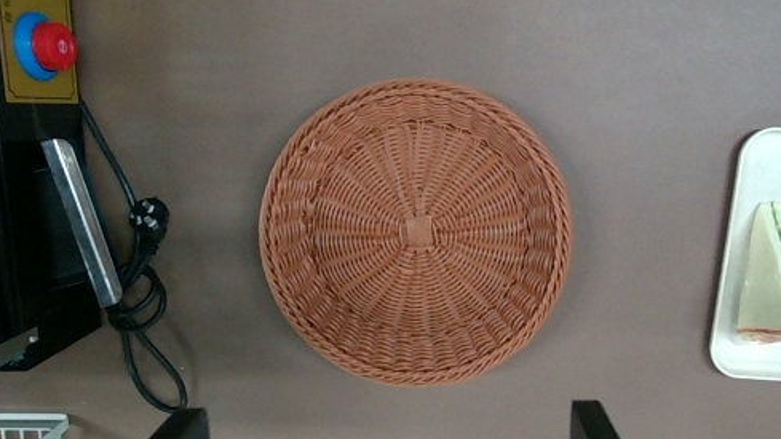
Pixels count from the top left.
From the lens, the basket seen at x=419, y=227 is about 61.8 centimetres away.
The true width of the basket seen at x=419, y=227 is 29.1 centimetres.
